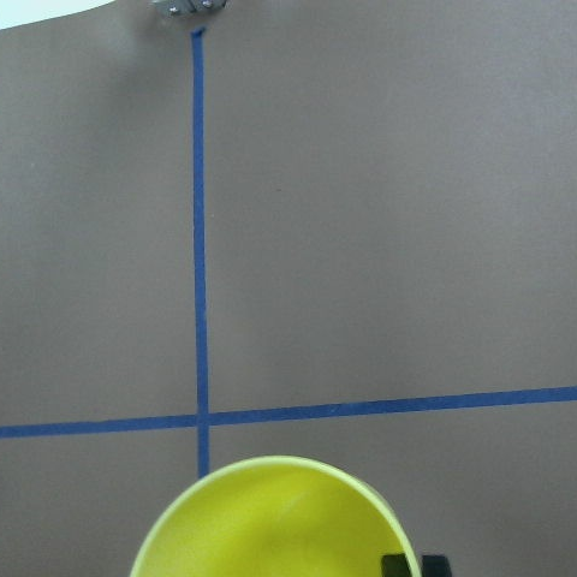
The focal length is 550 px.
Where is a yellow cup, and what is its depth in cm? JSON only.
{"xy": [267, 516], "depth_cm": 21.7}
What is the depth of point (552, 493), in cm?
39.8
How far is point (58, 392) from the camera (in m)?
0.477
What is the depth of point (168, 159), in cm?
50.4
